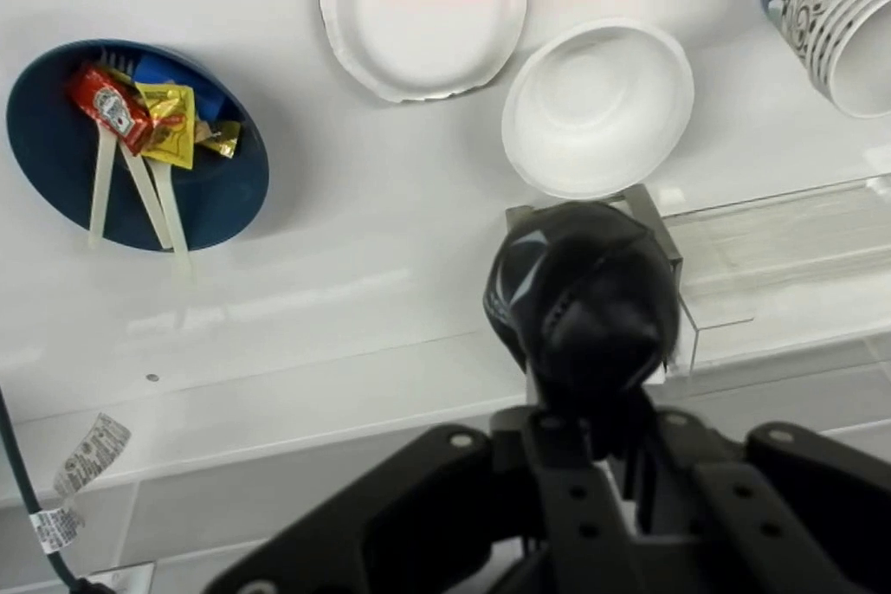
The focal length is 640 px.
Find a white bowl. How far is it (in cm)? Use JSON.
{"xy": [597, 105], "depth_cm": 54.8}
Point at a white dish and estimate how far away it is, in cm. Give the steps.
Location: (429, 40)
Edges: (332, 51), (513, 51)
Apparent size = 513 - 332 = 181 px
Actual size: about 13.7 cm
Distance = focal length * actual size / apparent size = 640 * 13.7 / 181 = 48.4 cm
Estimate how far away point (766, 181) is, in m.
0.636
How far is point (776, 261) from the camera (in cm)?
61.4
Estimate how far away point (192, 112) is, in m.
0.482
